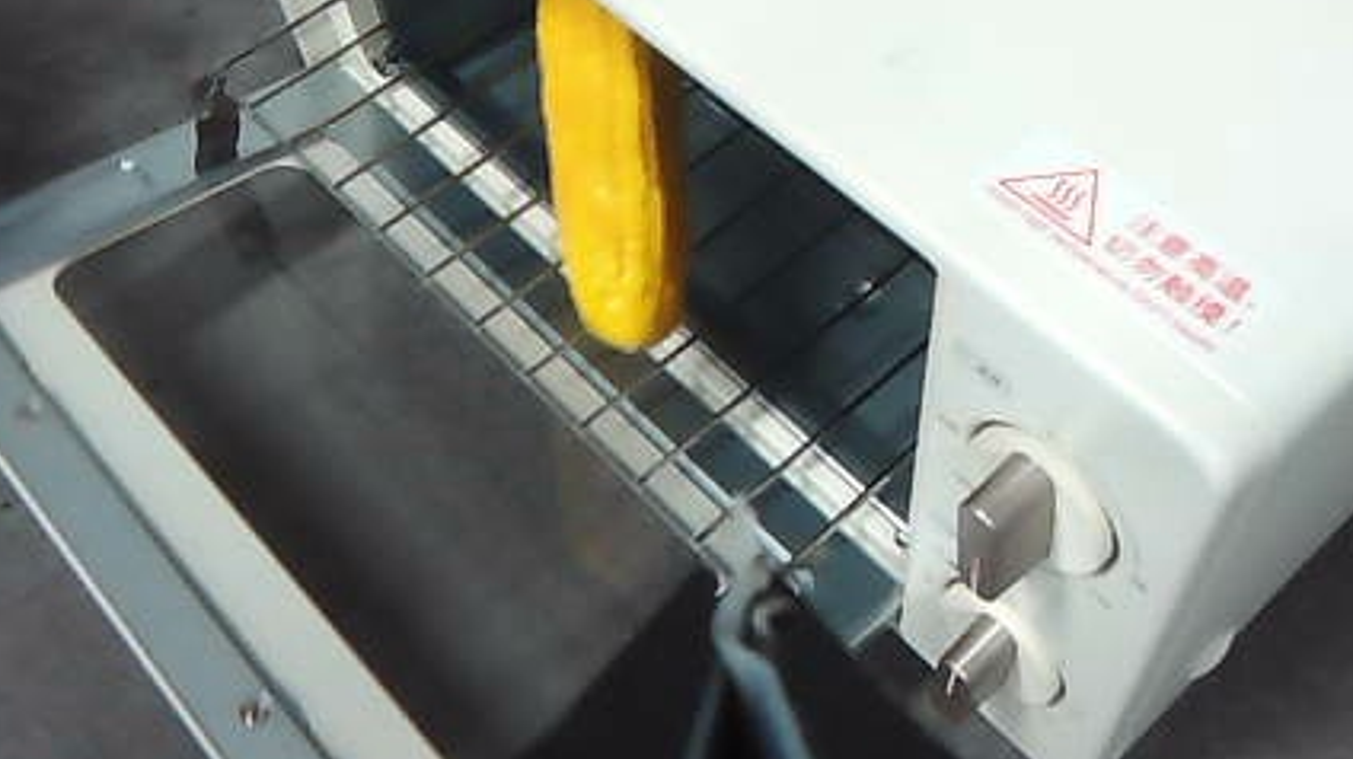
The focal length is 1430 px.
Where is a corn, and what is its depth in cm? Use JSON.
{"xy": [611, 90], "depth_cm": 35.6}
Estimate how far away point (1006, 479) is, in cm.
27.1
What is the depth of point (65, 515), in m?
0.41
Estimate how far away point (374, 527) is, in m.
0.46
